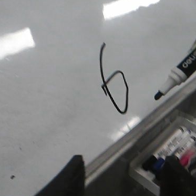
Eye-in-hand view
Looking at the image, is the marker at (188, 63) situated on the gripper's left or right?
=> Right, that's it.
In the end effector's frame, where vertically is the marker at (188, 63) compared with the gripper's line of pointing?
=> Nudge it 3cm up.
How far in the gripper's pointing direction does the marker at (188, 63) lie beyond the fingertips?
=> I'd say 10cm.
